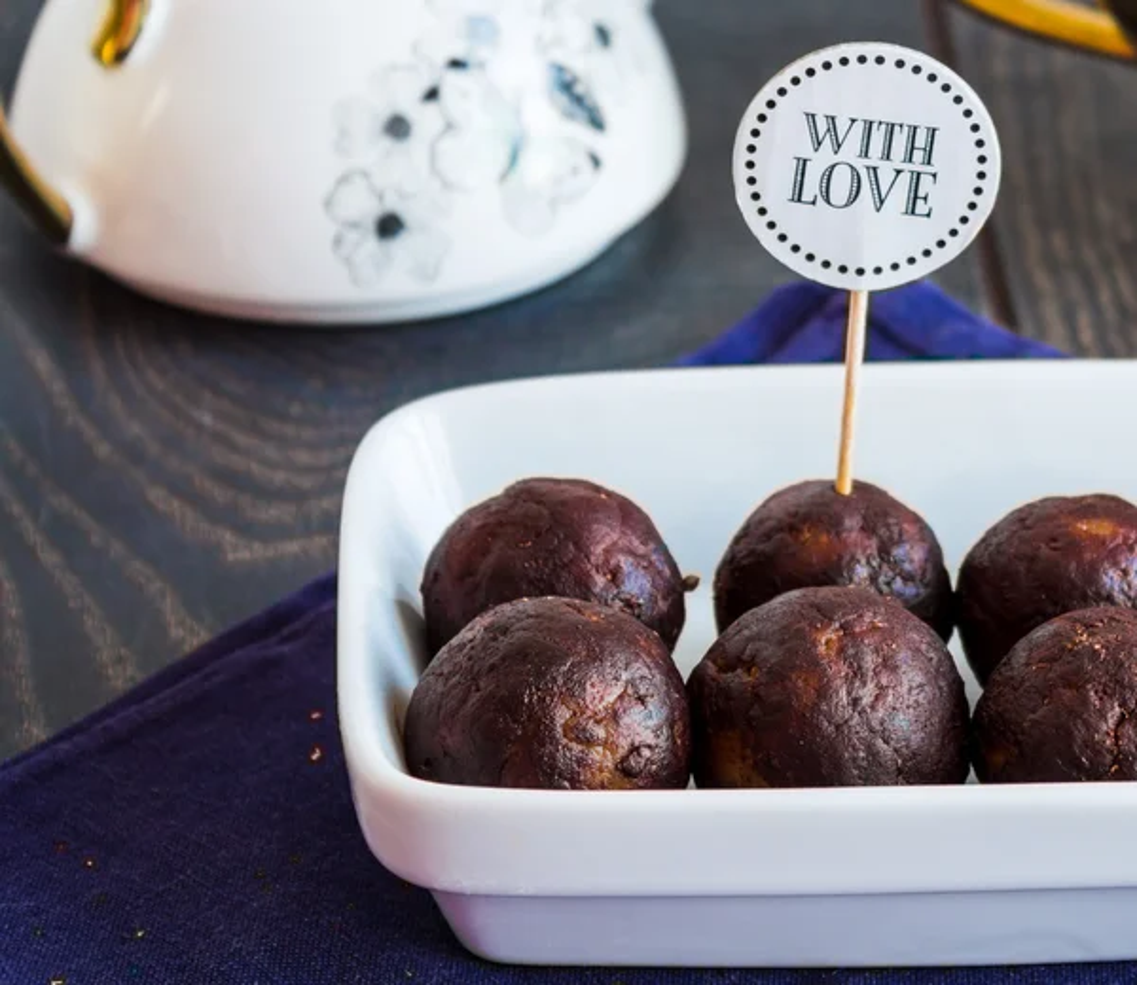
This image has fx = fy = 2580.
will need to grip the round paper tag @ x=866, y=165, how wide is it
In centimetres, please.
Approx. 3 centimetres
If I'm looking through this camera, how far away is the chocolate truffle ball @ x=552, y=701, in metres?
Approx. 0.29 metres
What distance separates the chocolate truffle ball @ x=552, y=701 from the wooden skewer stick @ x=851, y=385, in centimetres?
Approx. 7 centimetres
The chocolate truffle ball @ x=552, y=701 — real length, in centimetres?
Approx. 3 centimetres
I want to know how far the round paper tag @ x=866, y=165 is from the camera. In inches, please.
Approx. 13 inches
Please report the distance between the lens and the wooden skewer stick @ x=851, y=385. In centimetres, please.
Approx. 33 centimetres
